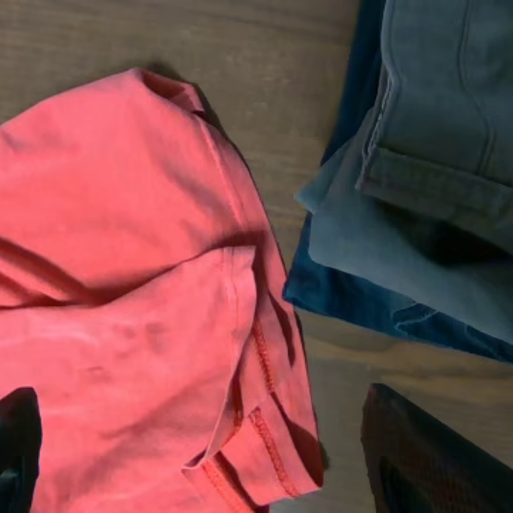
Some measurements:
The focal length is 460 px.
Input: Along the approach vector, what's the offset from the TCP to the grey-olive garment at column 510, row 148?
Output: 9.0 cm.
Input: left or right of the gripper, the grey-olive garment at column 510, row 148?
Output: Right.
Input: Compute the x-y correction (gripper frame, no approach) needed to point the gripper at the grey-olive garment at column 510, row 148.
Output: Right: 10.9 cm and up: 3.8 cm.
